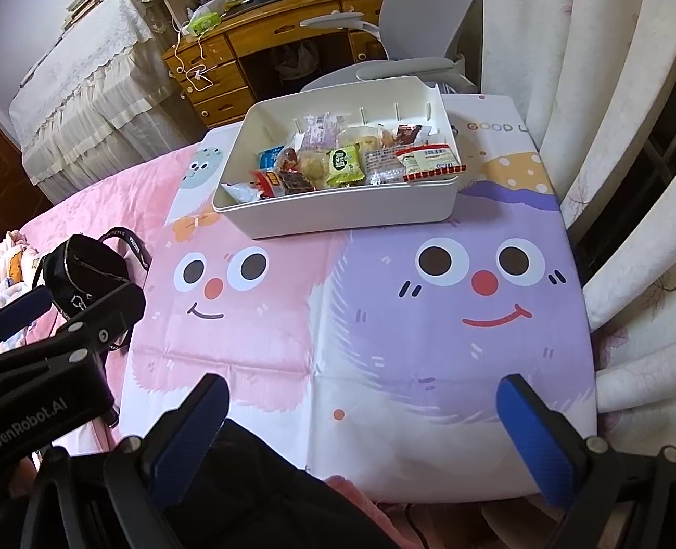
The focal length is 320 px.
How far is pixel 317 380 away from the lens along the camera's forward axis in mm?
351

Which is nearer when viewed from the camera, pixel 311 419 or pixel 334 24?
pixel 311 419

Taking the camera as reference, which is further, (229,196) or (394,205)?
(229,196)

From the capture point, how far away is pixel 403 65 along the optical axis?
22.59 inches

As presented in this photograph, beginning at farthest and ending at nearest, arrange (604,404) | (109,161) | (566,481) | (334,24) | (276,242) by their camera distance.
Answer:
1. (109,161)
2. (334,24)
3. (276,242)
4. (604,404)
5. (566,481)

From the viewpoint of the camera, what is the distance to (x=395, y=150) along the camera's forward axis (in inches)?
15.22

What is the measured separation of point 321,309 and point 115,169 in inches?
74.23

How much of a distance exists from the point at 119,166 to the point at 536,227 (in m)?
2.03

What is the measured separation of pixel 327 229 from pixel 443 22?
68.0 cm

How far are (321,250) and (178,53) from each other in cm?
136.1

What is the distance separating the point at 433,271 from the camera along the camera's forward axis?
37.6 centimetres

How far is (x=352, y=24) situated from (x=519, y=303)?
110.4 centimetres

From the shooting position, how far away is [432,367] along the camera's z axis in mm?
326

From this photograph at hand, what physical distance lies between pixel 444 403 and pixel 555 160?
0.38 m

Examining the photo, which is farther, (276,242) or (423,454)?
(276,242)

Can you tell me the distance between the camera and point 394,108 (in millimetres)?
491

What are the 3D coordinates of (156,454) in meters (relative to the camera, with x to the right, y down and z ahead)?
(-0.052, 0.050, 0.068)

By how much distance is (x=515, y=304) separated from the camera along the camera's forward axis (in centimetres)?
33.1

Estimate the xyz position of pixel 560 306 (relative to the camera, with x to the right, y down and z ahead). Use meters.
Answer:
(0.267, 0.038, 0.314)

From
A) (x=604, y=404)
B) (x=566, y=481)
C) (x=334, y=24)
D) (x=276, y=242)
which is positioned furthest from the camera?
(x=334, y=24)

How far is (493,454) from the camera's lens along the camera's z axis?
26.7 cm

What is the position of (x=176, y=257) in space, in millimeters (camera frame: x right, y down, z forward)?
(-279, -30, 499)

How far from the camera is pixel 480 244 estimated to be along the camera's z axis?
37.5 cm
